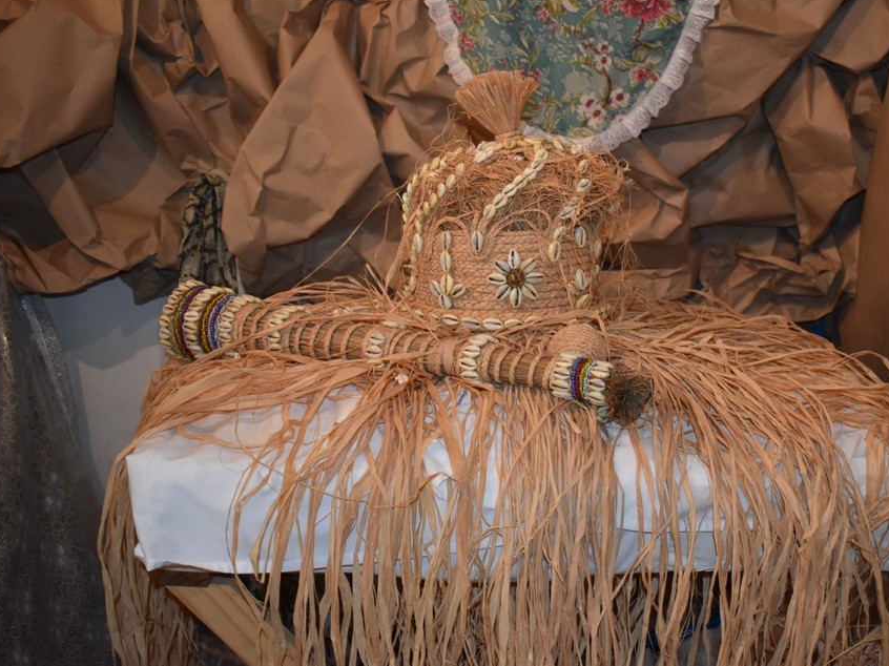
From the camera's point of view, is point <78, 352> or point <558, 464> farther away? point <78, 352>
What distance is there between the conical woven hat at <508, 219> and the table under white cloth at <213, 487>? about 379 mm
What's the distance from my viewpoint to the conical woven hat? about 1180 mm
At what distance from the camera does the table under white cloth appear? about 1033 mm
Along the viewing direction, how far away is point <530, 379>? about 1092 mm
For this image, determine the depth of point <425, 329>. about 1192 mm
